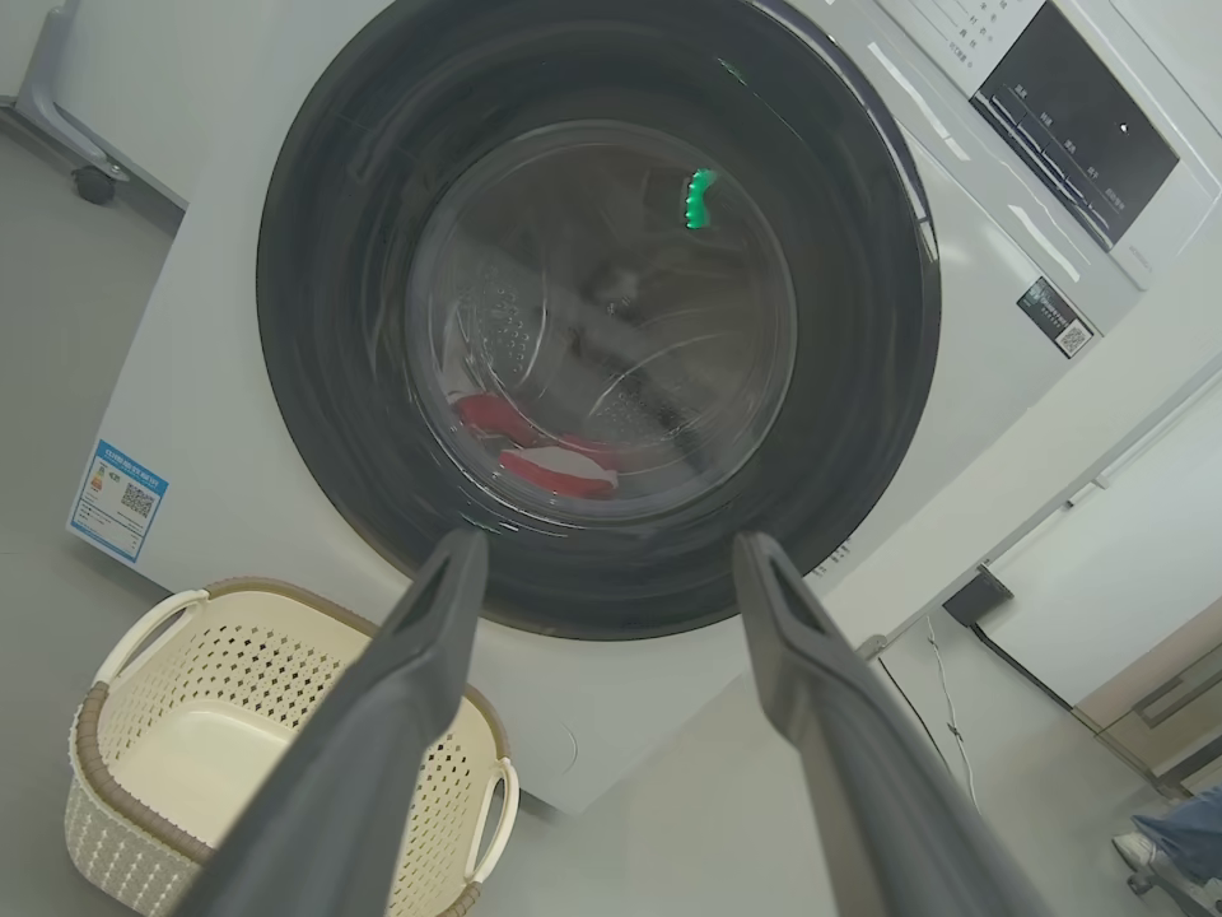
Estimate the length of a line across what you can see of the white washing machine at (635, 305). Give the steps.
True span ≈ 57.3 cm
Edge pixels: (251, 89), (948, 482)
Span in pixels = √((948 - 251)² + (482 - 89)²) = 800 px
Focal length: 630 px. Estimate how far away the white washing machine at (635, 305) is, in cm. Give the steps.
Distance from the camera = focal length × true span / span in pixels = 630 × 57.3 / 800 = 45.1 cm
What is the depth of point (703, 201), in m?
0.45
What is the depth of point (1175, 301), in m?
0.94
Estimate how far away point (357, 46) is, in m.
0.36
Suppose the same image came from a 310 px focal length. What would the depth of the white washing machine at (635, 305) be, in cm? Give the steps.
Distance from the camera = focal length × true span / span in pixels = 310 × 57.3 / 800 = 22.2 cm
